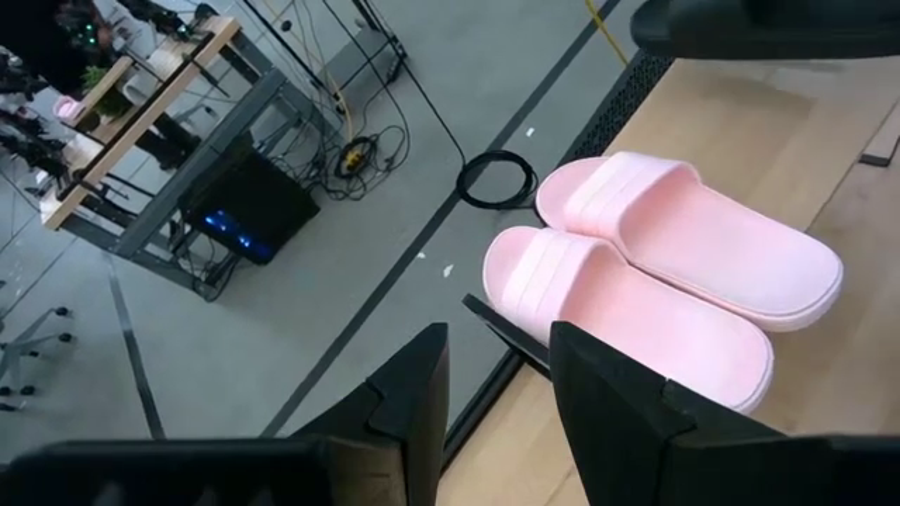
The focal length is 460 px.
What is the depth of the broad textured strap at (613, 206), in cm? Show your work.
True span ≈ 8.9 cm
Opposite edges: (586, 233), (662, 159)
Apparent span = √((662 - 586)² + (233 - 159)²) = 106 px
Distance = focal length × true span / apparent span = 460 × 8.9 / 106 = 38.6 cm
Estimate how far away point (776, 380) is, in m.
0.43
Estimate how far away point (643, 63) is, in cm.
101.6
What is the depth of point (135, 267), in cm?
329.3
